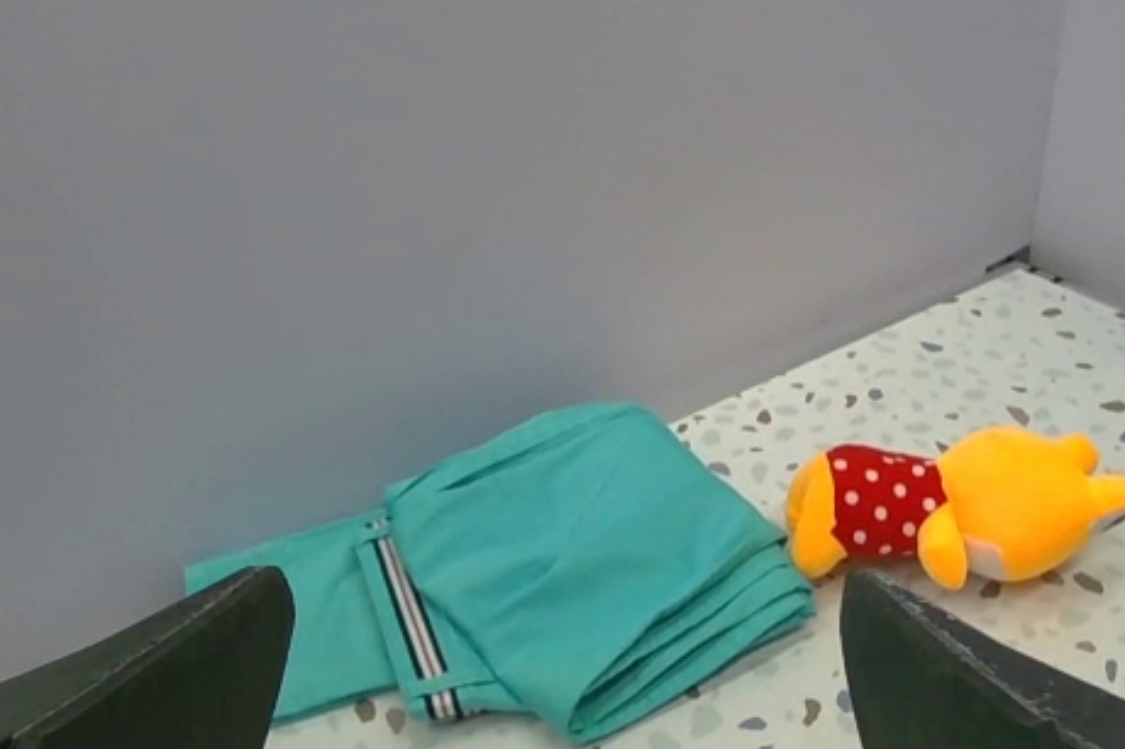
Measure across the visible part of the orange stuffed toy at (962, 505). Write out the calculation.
Real span: about 8.0 cm
Edge pixels: (955, 446), (970, 572)
Span in the image = sqrt((970 - 955)^2 + (572 - 446)^2) = 127 px
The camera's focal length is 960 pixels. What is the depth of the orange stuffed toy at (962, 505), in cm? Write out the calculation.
Depth = focal length * real span / span in the image = 960 * 8.0 / 127 = 60.5 cm
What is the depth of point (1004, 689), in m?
0.10
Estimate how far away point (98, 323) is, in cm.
56.7
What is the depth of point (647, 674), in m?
0.56
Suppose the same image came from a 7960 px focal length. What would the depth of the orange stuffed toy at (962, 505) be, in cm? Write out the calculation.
Depth = focal length * real span / span in the image = 7960 * 8.0 / 127 = 501.4 cm
